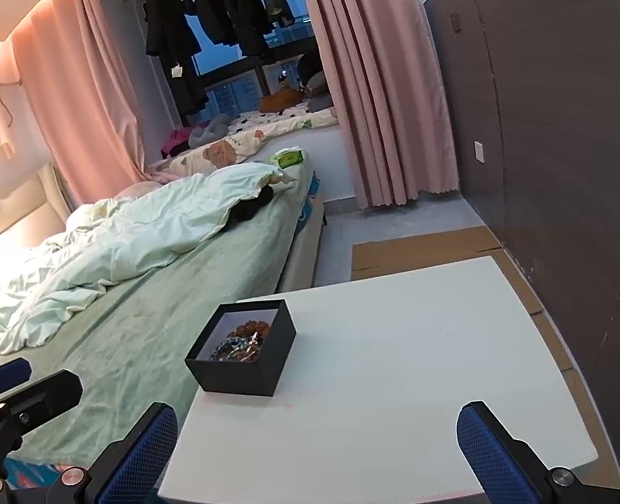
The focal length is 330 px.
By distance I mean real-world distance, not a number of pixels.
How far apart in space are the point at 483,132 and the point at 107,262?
4.933 feet

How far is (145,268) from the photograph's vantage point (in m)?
0.867

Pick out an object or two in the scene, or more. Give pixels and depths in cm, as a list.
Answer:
- small black box (241,371): 35.4 cm
- white table (392,387): 32.8 cm

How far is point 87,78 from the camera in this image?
1.630 m

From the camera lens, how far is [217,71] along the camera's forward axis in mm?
2558

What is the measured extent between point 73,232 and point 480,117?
1.967 metres

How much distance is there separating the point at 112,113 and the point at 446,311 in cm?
215.7

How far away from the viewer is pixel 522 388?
10.44 inches

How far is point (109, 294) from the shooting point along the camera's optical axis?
853 millimetres

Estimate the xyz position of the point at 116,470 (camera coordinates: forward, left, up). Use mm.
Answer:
(61, 51, -53)

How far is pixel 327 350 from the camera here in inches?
16.13

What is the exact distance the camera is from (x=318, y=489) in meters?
0.241

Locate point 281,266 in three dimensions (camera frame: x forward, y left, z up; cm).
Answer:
(90.1, 7.7, -3.9)

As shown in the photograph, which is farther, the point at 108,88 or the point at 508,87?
the point at 108,88

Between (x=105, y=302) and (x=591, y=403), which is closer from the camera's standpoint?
(x=591, y=403)

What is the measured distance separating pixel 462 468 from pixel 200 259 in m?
0.759

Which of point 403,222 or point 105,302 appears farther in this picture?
point 403,222

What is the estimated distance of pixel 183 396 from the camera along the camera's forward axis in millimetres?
402
